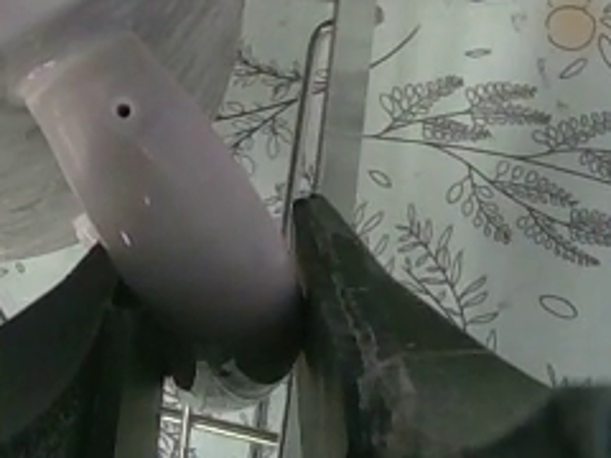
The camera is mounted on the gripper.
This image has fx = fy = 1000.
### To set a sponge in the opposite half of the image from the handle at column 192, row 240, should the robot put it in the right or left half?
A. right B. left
A

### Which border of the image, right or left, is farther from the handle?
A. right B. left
A

